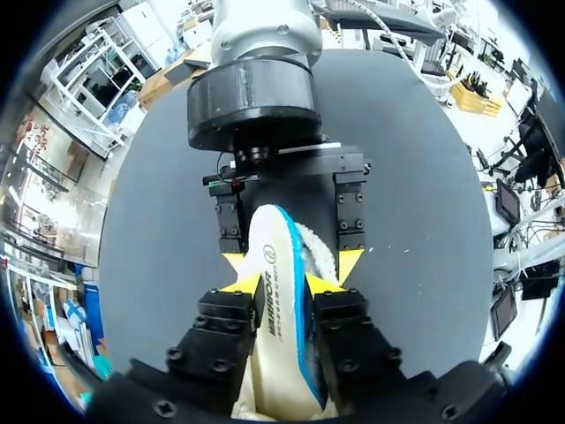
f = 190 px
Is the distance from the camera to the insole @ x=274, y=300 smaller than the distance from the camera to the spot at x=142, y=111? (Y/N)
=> Y
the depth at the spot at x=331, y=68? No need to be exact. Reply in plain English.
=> The depth of the spot at x=331, y=68 is 27 centimeters.
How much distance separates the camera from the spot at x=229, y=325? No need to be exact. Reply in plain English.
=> The estimated depth of the spot at x=229, y=325 from the camera is 6 centimeters.
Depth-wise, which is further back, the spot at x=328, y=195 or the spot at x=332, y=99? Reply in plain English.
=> Given the spot at x=328, y=195 and the spot at x=332, y=99, the farther one from the lens is the spot at x=332, y=99.
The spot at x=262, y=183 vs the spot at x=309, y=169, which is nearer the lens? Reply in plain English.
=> Comparing the spot at x=262, y=183 and the spot at x=309, y=169, the smaller distance from the camera belongs to the spot at x=309, y=169.
